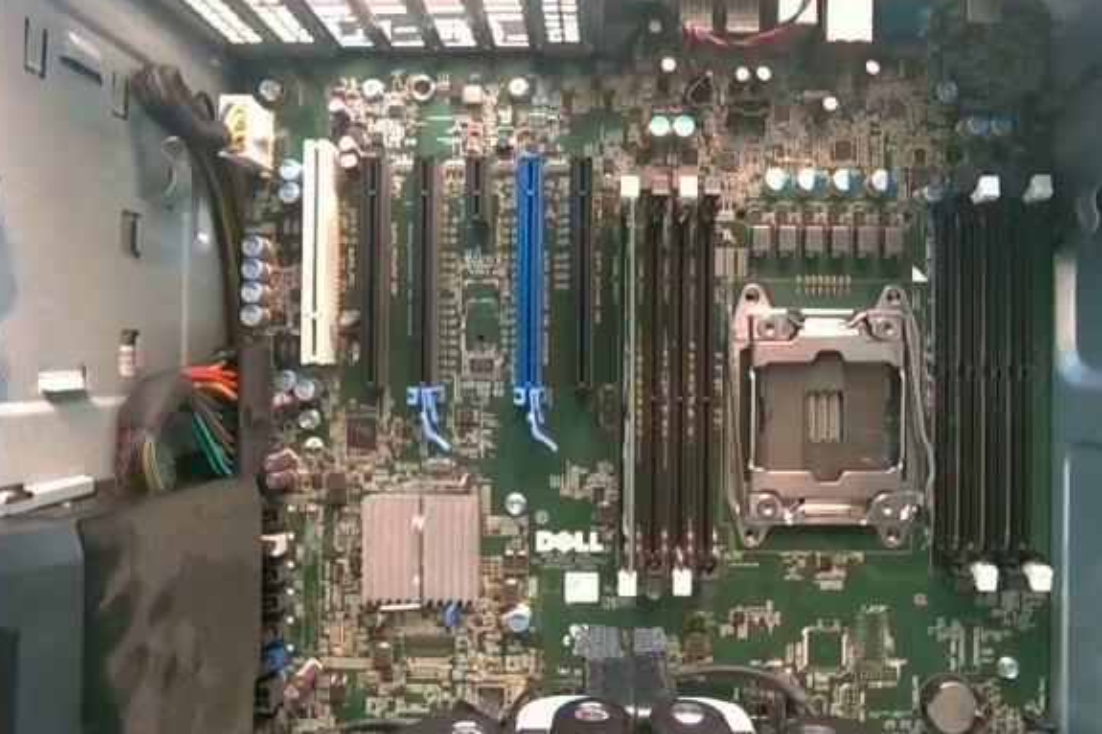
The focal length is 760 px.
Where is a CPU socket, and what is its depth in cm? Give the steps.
Location: (817, 388)
Endpoints: (824, 309), (824, 526)
Size in pixels = 526 - 309 = 217 px
True size: about 8.5 cm
Depth = focal length * true size / size in pixels = 760 * 8.5 / 217 = 29.8 cm
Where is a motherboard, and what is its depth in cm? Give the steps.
Location: (660, 336)
Endpoints: (276, 381), (1047, 381)
Size in pixels = 1047 - 276 = 771 px
True size: about 30.4 cm
Depth = focal length * true size / size in pixels = 760 * 30.4 / 771 = 30.0 cm
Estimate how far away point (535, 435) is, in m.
0.285
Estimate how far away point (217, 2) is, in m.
0.258
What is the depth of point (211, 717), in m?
0.243
